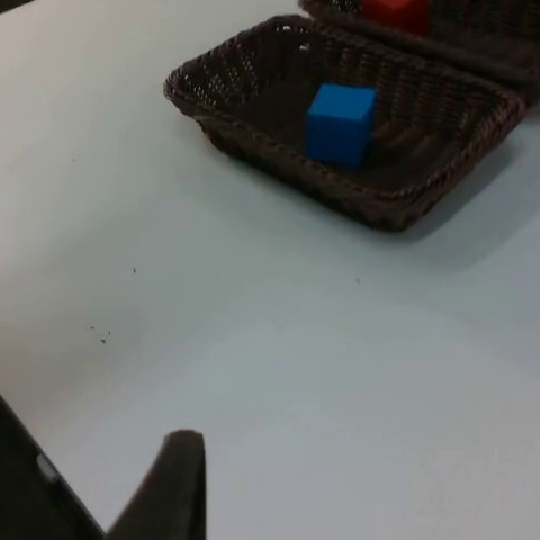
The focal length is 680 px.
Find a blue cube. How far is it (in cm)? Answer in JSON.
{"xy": [340, 115], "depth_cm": 59.4}
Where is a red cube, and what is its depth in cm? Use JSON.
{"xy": [407, 16], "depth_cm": 72.6}
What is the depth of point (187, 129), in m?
0.711
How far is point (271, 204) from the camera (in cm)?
61.8
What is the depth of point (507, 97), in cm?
58.5
